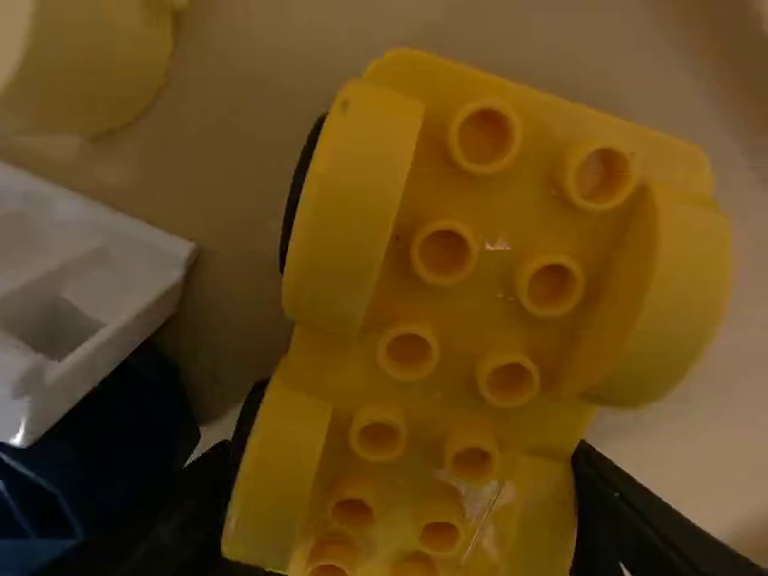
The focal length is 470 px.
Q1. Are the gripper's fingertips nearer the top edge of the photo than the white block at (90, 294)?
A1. no

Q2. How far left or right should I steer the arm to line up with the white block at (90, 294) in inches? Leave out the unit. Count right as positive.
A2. -1.9

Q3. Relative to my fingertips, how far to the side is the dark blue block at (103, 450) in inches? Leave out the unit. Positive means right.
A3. -1.9

